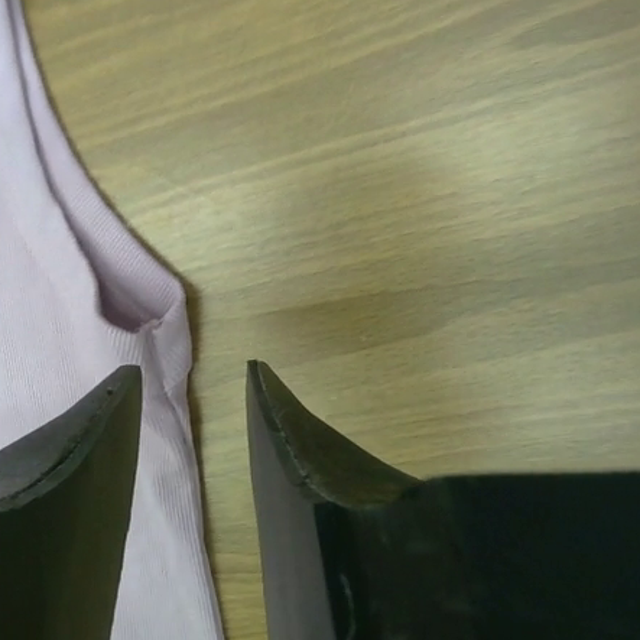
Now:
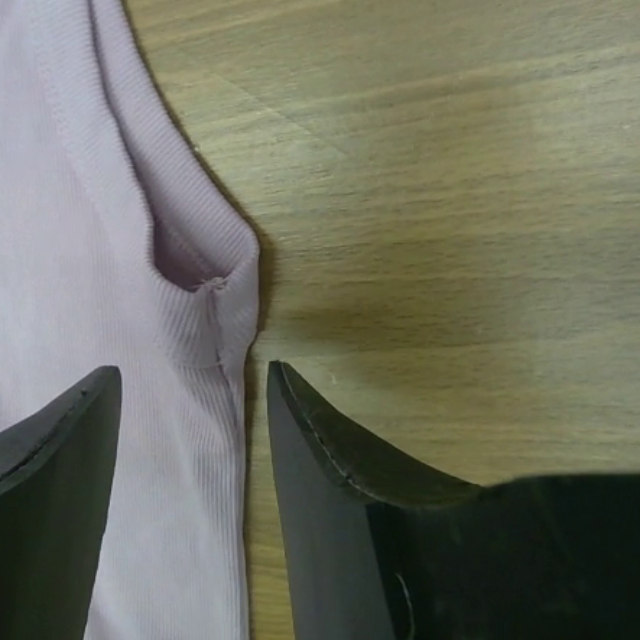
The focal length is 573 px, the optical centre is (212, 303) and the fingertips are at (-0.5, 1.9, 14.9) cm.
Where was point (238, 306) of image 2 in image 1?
[174, 342]
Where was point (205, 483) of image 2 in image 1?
[167, 501]
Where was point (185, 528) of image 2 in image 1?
[155, 548]
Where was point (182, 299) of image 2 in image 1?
[127, 340]
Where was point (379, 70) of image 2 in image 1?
[260, 150]
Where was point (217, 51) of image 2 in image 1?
[135, 148]
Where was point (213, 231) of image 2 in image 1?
[146, 285]
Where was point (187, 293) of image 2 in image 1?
[130, 334]
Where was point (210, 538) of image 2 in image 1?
[177, 554]
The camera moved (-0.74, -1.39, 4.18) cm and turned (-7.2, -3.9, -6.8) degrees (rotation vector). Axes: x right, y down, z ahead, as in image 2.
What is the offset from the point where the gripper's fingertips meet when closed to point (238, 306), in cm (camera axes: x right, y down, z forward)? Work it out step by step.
In image 1: (174, 342)
Lens distortion: small
With the camera's turn undone = (174, 342) rotated by (7.2, 3.9, 6.8) degrees = (213, 268)
Shift in y = 268 − 306 = -38 px
Pixels from centre = 268 − 303 = -35 px
Depth = (focal length × move down − pixels from centre × move ahead) ÷ shift = (573 × (-1.39) − (-35) × 4.18) ÷ (-38) = (-796.47 − (-146.3)) ÷ (-38) = -650.17 ÷ (-38) = 17.1 cm
Right of the camera = (x − centre x) × depth ÷ focal length = (238 − 212) × 17.1 ÷ 573 = 0.8 cm
Down from the camera = (y − centre y) × depth ÷ focal length = (306 − 303) × 17.1 ÷ 573 = 0.1 cm
From the fingertips = (right, down, depth) − fingertips = (0.8, 0.1, 17.1) − (-0.5, 1.9, 14.9) = (1.3, -1.8, 2.2) cm
Between the fingers? no
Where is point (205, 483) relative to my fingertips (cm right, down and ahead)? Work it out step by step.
In image 1: (167, 501)
Lens distortion: small
With the camera's turn undone = (167, 501) rotated by (7.2, 3.9, 6.8) degrees = (189, 419)
Shift in y = 419 − 483 = -64 px
Pixels from centre = 419 − 303 = 116 px
Depth = (focal length × move down − pixels from centre × move ahead) ÷ shift = (573 × (-1.39) − 116 × 4.18) ÷ (-64) = (-796.47 − 484.88) ÷ (-64) = -1281.35 ÷ (-64) = 20.0 cm
Right of the camera = (x − centre x) × depth ÷ focal length = (205 − 212) × 20.0 ÷ 573 = -0.2 cm
Down from the camera = (y − centre y) × depth ÷ focal length = (483 − 303) × 20.0 ÷ 573 = 6.3 cm
From the fingertips = (right, down, depth) − fingertips = (-0.2, 6.3, 20.0) − (-0.5, 1.9, 14.9) = (0.3, 4.4, 5.1) cm
Between the fingers? no
